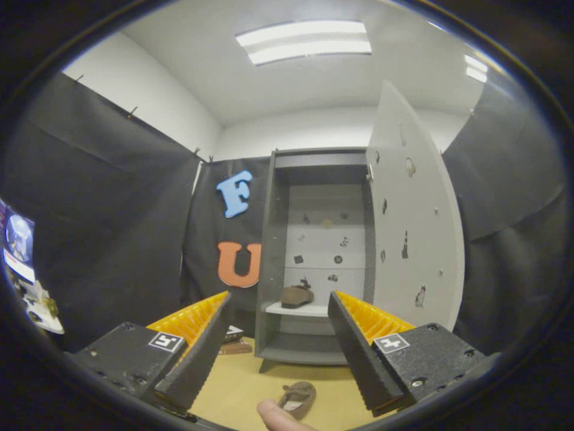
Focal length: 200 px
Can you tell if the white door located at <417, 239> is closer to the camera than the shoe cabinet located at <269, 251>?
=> Yep
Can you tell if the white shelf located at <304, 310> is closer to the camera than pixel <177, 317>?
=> Nope
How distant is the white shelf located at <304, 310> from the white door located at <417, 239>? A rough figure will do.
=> 44 cm
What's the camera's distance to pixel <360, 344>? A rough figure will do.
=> 7 cm
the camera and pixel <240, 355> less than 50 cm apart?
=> Nope
